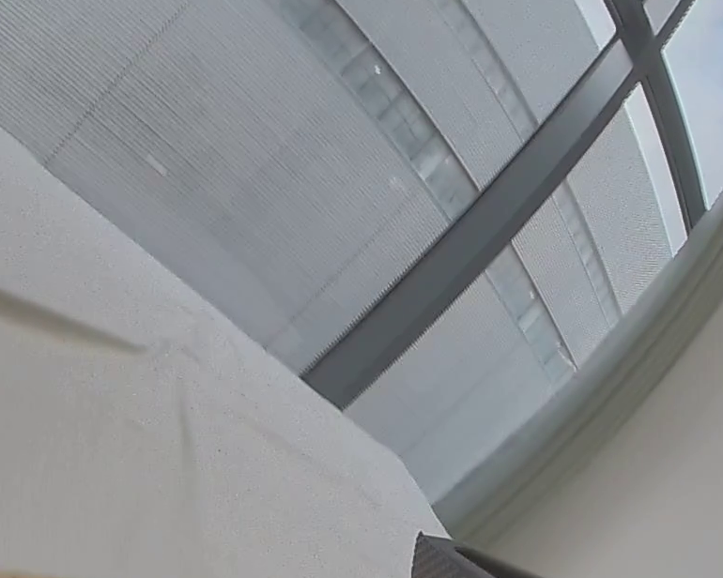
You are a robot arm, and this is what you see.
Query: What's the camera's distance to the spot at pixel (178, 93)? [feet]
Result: 3.3
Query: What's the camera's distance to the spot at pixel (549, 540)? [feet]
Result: 6.1
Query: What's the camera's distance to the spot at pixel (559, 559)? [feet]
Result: 5.9
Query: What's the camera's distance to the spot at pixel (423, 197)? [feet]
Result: 4.8
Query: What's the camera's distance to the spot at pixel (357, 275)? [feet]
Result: 4.8
